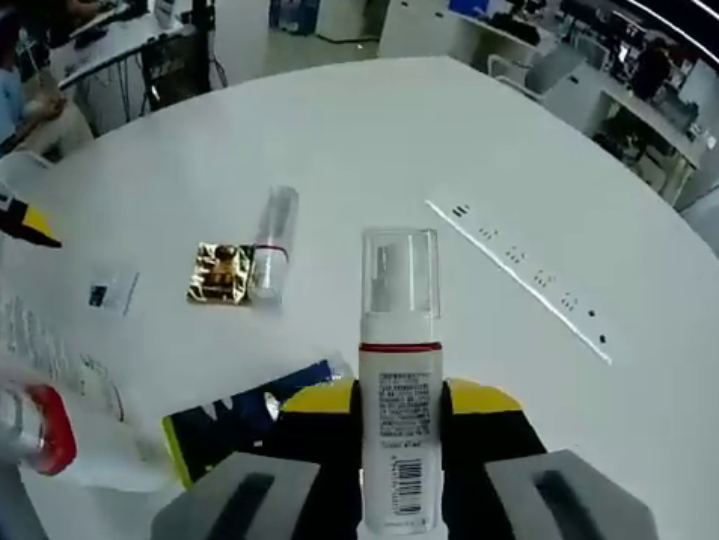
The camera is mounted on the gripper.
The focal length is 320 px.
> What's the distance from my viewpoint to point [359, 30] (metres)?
About 2.851 m.
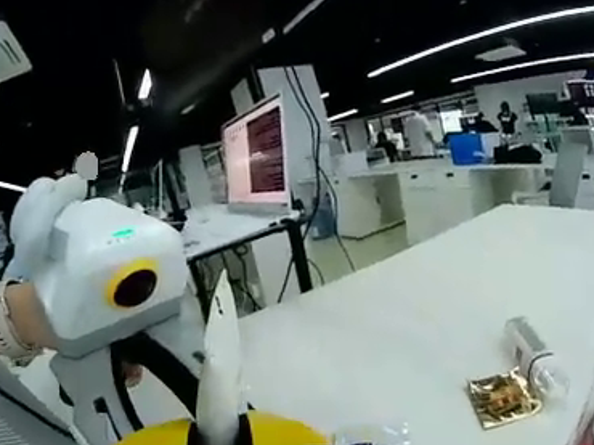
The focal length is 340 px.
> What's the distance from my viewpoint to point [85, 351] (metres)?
About 0.134 m.
